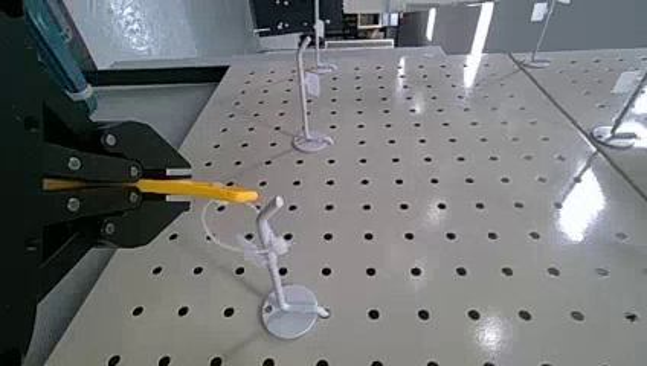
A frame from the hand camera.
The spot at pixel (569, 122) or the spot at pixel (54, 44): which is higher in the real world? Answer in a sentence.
It's the spot at pixel (54, 44).

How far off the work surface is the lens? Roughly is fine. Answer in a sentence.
It's 19 cm up.

